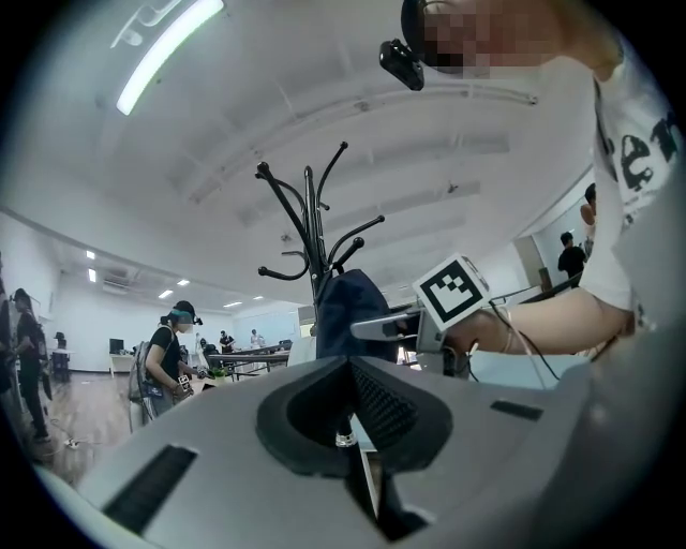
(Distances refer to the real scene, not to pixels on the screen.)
- measured distance point (480,194) to point (259,147): 4.94 m
- depth separation point (259,147) to point (384,189): 1.40 m
- point (220,211) depth value: 2.47 m
- point (480,194) observed depth: 3.23 m
